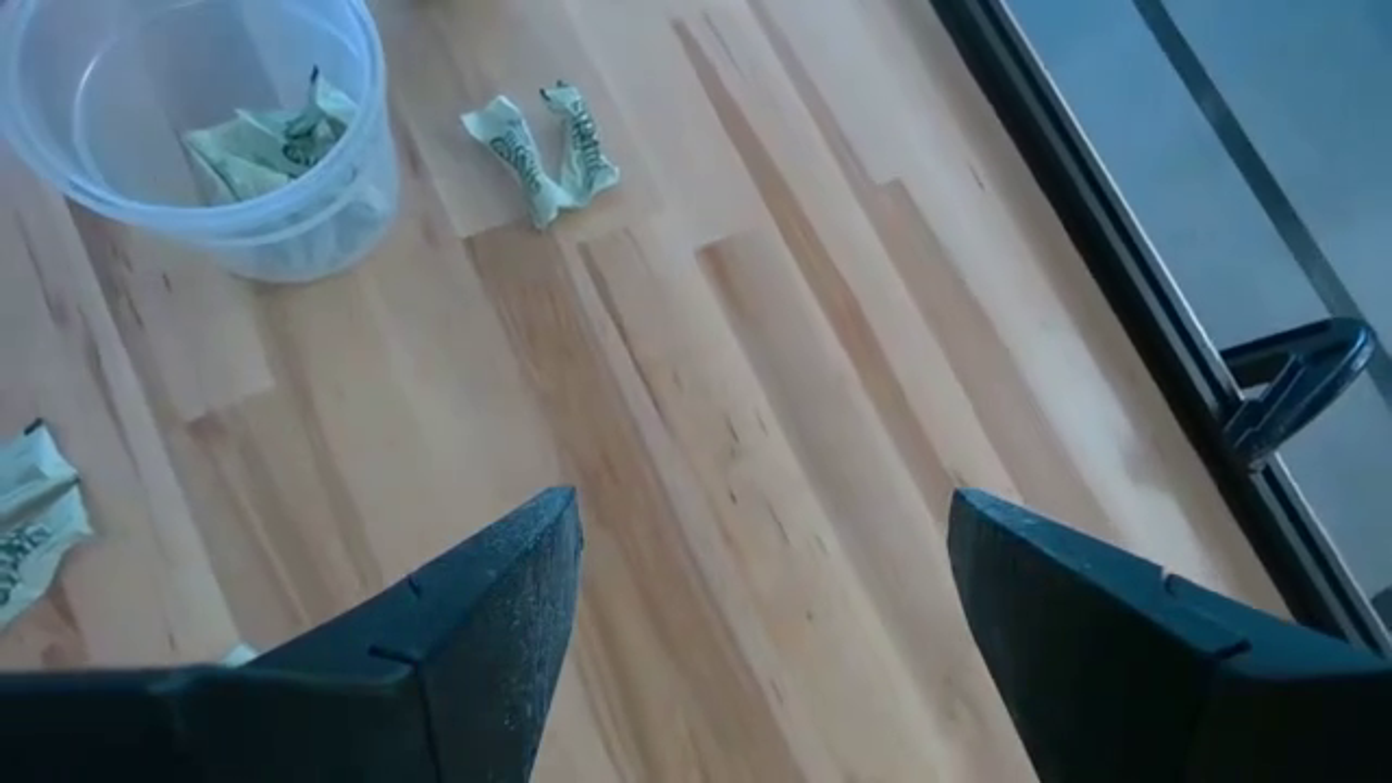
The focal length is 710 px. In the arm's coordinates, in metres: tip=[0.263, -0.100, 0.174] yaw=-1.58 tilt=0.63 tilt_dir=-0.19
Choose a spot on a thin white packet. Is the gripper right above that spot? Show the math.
Thin white packet: pixel (494, 122)
Spot straight below the gripper: (676, 554)
Gap right in the image: about -0.085 m
Gap up in the image: about 0.183 m
Image right, in the arm's axes = (cos(yaw), sin(yaw)) = (cos(-1.58), sin(-1.58)) = (-0.009, -1.000)
Image up, in the arm's axes = (-sin(yaw), cos(yaw)) = (1.000, -0.009)
Move = gap right * image right + gap up * image up = -0.085 * (-0.009, -1.000) + 0.183 * (1.000, -0.009) = (0.184, 0.083) m
Goal = tip + move = (0.263, -0.100) + (0.184, 0.083) = (0.447, -0.017) m
Length of the move = sqrt(0.184^2 + 0.083^2) = 0.202 m
Lined up (within 0.02 m)? 0.202 >= 0.02, so no
